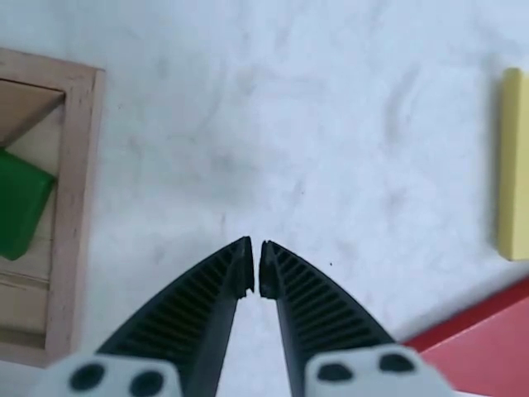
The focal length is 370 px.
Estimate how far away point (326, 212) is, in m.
0.145
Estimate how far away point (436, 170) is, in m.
0.140
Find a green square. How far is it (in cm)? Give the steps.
Pixel: (26, 186)
Edge pixels: (27, 162), (27, 251)
Span in the image = 251 - 162 = 89 px
True span: about 3.6 cm
Depth = focal length * true span / span in the image = 370 * 3.6 / 89 = 15.0 cm
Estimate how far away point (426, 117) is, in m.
0.135
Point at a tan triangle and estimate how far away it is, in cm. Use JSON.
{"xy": [25, 103], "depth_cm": 13.3}
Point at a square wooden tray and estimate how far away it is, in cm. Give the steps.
Pixel: (41, 284)
Edge pixels: (52, 59), (52, 361)
Span in the image = 361 - 59 = 302 px
True span: about 12.0 cm
Depth = focal length * true span / span in the image = 370 * 12.0 / 302 = 14.7 cm
